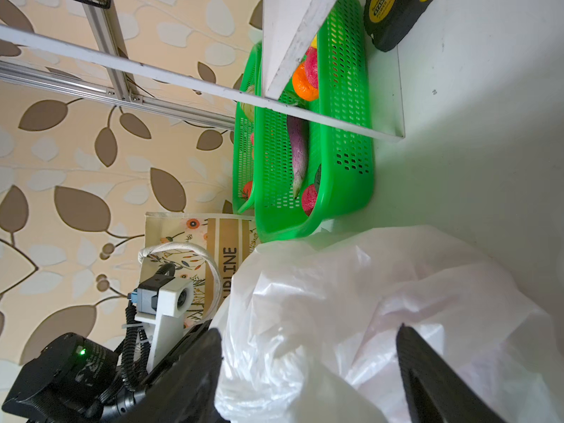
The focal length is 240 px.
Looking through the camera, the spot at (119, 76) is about 696 mm away.
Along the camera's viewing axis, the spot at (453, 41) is 201 mm out.
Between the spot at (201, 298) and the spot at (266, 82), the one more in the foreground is the spot at (266, 82).
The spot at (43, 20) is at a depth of 585 mm.
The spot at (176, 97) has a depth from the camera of 801 mm.
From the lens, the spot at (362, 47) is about 310 mm away.
